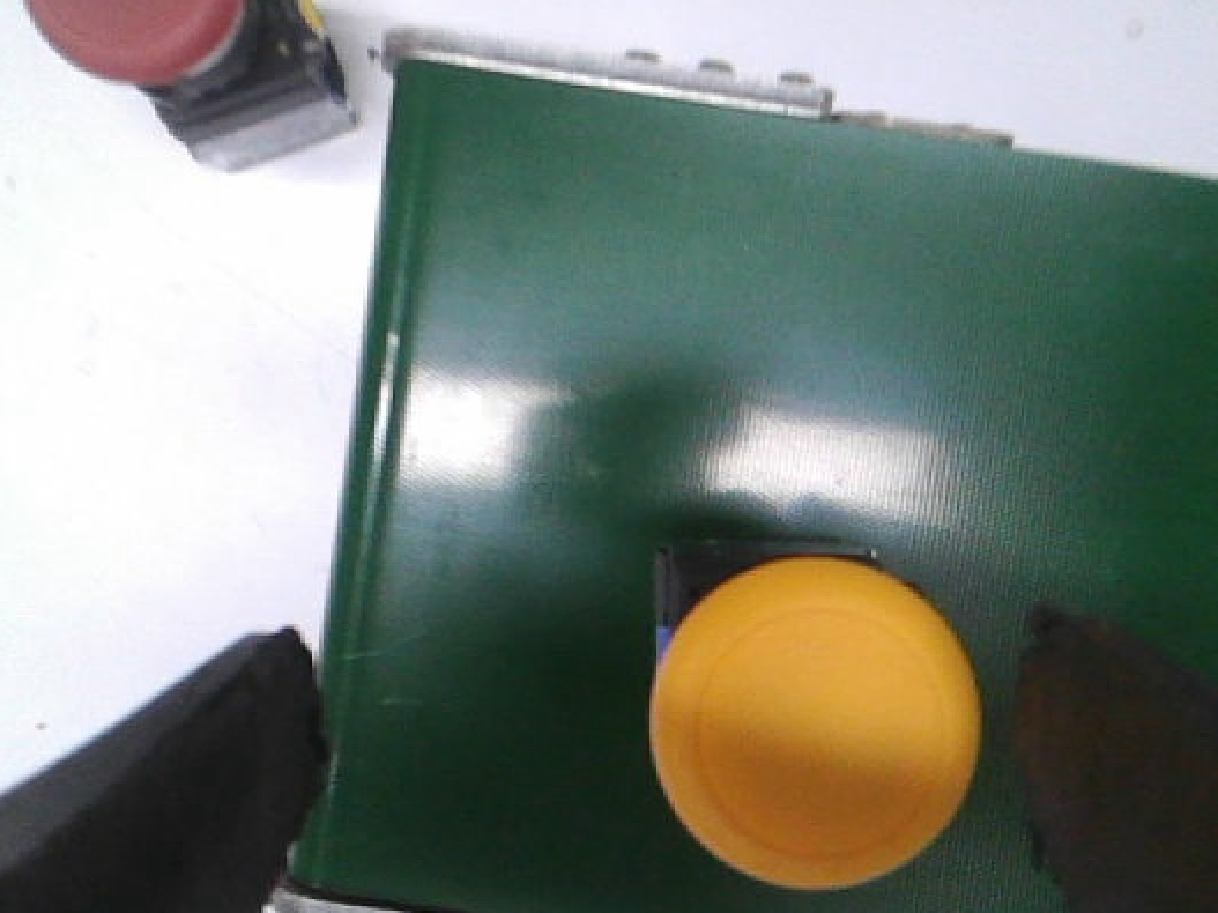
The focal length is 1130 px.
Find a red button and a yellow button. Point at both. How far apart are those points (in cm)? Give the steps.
Red button: at (137, 5), depth ≈ 19.6 cm
Yellow button: at (814, 731), depth ≈ 12.6 cm
Difference in the image plane ≈ 15.1 cm
Depth difference = 19.6 − 12.6 = 7.0 cm
Total distance = √(difference in the image plane² + depth difference²) = √(15.1² + 7.0²) = 16.6 cm
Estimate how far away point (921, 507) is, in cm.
20.5
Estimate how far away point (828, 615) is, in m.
0.126
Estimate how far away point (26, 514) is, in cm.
27.1
